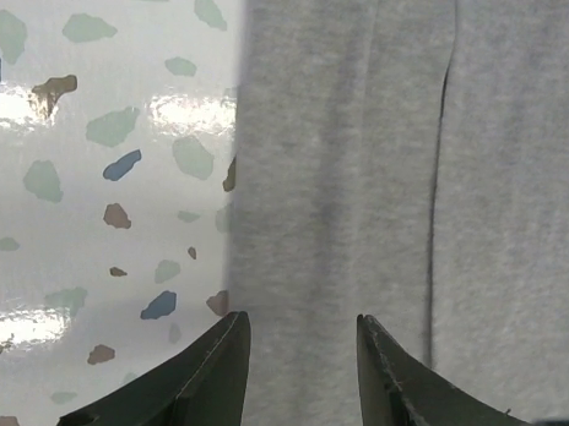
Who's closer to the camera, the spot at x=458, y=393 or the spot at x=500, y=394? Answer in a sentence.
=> Looking at the spot at x=458, y=393 and the spot at x=500, y=394, what sits nearer the lens is the spot at x=458, y=393.
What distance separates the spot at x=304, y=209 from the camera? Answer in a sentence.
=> The distance between the lens and the spot at x=304, y=209 is 21.1 centimeters.
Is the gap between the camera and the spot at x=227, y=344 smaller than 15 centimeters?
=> Yes.
